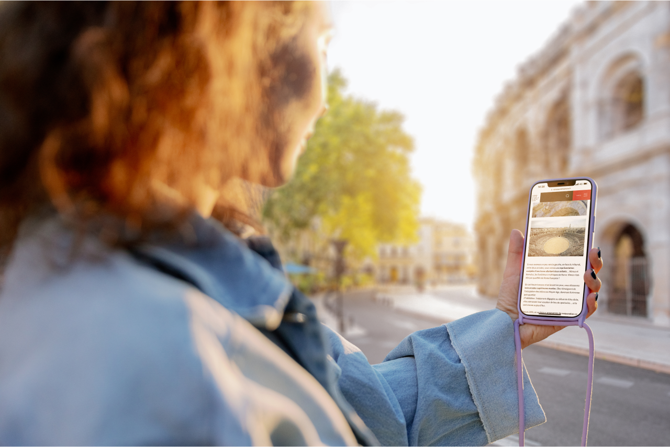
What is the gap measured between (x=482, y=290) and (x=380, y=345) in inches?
745

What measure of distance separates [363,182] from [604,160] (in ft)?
35.2

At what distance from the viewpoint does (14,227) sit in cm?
64

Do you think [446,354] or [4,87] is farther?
[446,354]

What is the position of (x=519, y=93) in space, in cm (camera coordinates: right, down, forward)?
(924, -652, 2023)

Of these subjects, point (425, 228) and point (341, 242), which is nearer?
point (341, 242)

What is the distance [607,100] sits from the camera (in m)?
14.1

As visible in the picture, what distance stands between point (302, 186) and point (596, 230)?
11.6 meters

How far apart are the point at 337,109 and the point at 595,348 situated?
19625mm

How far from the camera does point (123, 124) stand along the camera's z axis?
23.7 inches

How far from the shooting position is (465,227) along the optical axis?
140 feet

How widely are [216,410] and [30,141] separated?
47 cm

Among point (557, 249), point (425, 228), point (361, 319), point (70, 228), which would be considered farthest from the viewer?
point (425, 228)

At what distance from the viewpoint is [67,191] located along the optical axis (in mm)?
603

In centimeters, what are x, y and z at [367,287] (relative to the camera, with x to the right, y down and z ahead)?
(421, 821, 5197)

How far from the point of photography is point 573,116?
15219 mm

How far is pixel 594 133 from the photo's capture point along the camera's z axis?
14.5 metres

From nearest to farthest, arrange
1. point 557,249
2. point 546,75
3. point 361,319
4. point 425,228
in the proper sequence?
point 557,249 < point 361,319 < point 546,75 < point 425,228

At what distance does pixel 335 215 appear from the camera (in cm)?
2542

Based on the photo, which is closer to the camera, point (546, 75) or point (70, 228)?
point (70, 228)

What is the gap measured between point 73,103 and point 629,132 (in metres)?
16.1

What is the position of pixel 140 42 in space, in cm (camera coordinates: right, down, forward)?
(-29, -27, 61)

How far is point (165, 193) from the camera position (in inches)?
24.6
